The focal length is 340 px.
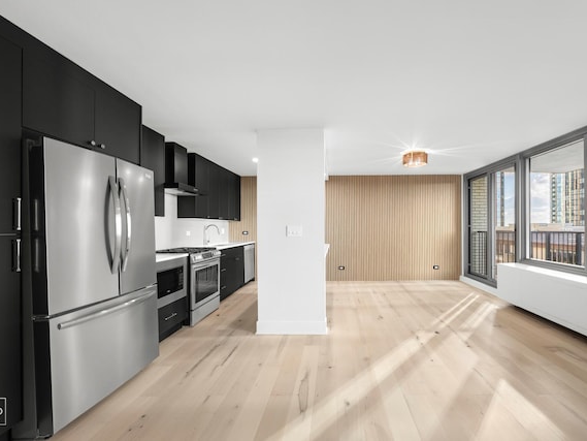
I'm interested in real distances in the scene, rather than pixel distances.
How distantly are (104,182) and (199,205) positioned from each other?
10.0 ft

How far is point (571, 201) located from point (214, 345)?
482cm

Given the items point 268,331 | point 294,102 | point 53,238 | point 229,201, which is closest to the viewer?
point 53,238

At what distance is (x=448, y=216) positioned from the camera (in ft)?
25.0

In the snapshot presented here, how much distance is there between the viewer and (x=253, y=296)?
5.92m

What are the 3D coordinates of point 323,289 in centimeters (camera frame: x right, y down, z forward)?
(34, 79, 393)

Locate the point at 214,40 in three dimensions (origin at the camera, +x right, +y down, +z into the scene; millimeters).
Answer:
(-491, -1109, 2130)

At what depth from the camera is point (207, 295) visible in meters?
4.70

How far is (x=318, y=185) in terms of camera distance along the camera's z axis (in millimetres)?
3922

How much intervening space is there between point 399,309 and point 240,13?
4.42 metres

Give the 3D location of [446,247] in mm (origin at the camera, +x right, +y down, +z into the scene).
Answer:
(3365, 592, 7607)

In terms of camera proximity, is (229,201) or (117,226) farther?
(229,201)

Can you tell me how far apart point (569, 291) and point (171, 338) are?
4464 millimetres

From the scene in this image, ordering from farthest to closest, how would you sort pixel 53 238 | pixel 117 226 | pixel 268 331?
pixel 268 331, pixel 117 226, pixel 53 238

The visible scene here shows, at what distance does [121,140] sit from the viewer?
2871 mm

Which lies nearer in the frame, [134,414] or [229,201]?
[134,414]

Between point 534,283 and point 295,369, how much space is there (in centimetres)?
351

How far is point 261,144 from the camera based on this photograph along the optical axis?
3.98m

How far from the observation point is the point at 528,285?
15.2 feet

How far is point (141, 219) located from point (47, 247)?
2.99 feet

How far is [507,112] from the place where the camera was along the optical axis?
11.4ft

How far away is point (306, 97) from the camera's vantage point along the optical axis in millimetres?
3045

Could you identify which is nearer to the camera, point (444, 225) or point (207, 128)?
point (207, 128)
